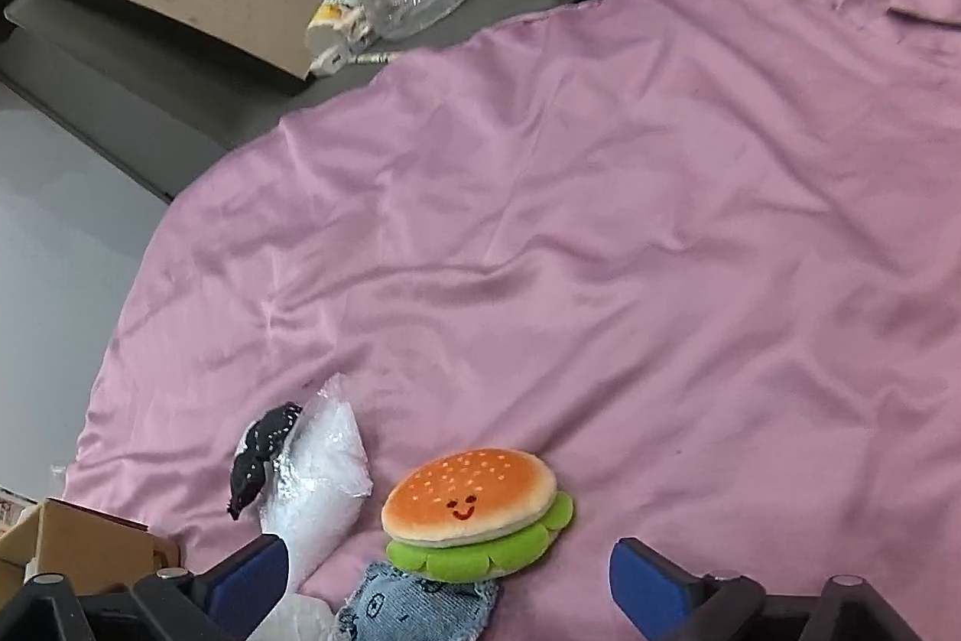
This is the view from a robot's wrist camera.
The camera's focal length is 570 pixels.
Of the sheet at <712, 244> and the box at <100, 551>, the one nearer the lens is the sheet.
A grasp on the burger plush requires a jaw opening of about 2.5 inches.
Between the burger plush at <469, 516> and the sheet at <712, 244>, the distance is 5.4 inches.
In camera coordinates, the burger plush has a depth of 6.9 inches.
